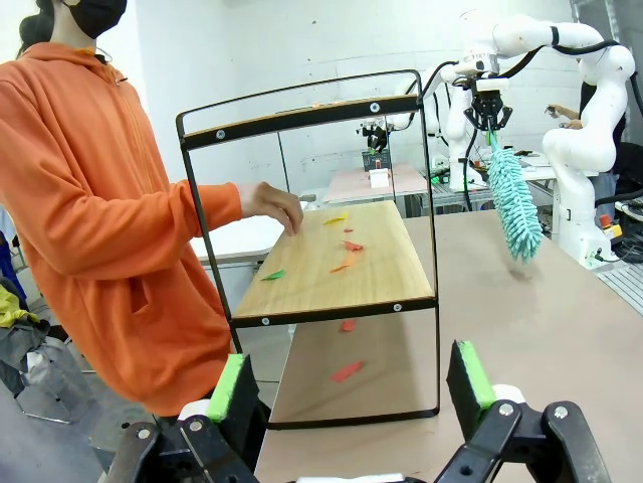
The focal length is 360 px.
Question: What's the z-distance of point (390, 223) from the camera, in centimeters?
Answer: 55.0 cm, roughly.

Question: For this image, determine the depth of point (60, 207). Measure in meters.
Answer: Roughly 0.347 m from the viewpoint.

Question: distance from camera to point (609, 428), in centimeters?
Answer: The camera is 27.8 cm from point (609, 428).

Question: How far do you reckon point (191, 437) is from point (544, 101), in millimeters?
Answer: approx 4097 mm

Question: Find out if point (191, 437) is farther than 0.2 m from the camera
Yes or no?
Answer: no

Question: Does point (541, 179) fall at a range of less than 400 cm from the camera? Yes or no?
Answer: yes

